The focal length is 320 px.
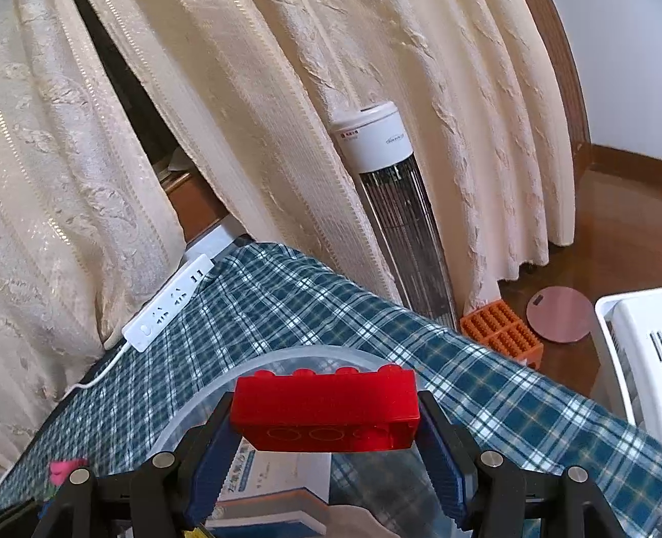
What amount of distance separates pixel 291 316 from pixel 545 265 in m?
1.233

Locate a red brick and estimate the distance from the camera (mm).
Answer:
[325, 410], 92 mm

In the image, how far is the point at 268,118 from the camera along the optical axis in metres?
0.424

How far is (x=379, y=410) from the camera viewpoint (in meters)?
0.090

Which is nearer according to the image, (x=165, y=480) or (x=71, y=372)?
(x=165, y=480)

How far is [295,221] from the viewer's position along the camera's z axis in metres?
0.567

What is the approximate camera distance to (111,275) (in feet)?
1.531

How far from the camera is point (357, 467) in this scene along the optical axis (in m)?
0.153

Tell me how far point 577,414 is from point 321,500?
139 millimetres

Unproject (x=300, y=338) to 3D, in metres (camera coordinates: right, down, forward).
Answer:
(-0.026, 0.059, 0.264)

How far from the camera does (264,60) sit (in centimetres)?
36.2

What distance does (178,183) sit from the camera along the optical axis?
1.658 feet

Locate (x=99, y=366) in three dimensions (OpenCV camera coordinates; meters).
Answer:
(-0.433, 0.163, 0.449)

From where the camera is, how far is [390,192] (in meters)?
0.542

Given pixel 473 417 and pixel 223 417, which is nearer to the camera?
pixel 223 417

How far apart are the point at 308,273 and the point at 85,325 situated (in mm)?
399

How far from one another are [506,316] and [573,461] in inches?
36.44

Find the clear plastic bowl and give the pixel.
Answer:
(204, 404)

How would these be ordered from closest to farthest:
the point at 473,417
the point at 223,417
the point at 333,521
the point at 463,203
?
the point at 223,417, the point at 333,521, the point at 473,417, the point at 463,203
